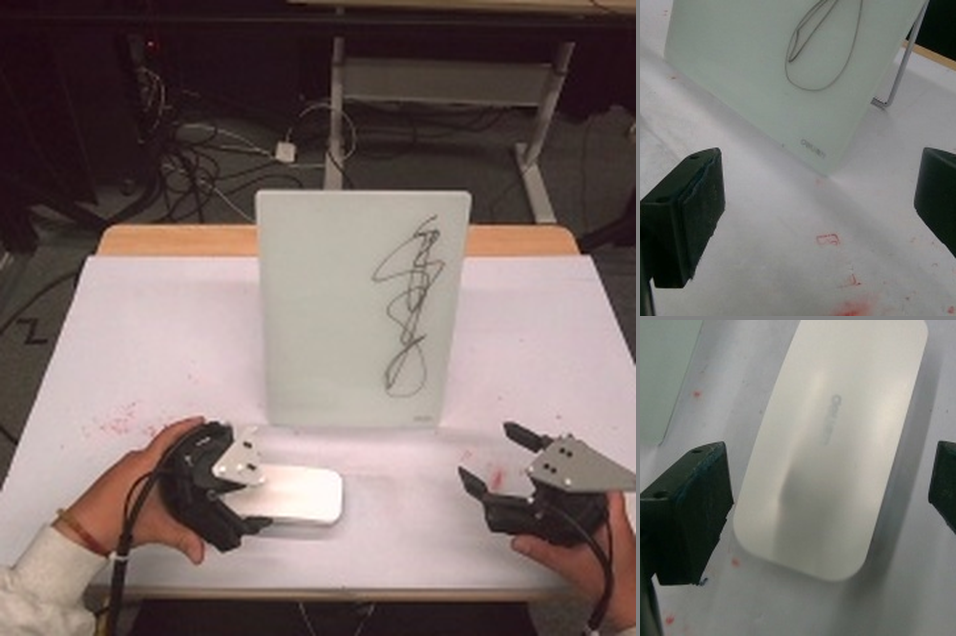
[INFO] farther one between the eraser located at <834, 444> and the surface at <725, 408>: surface at <725, 408>
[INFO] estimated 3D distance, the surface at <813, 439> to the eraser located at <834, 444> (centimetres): 0.9
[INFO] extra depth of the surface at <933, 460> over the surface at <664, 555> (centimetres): 6.7
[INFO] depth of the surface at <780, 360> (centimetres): 16.5
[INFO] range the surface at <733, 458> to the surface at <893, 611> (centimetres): 11.3
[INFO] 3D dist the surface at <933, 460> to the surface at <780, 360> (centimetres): 10.1
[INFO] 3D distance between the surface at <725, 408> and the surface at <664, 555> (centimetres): 11.1
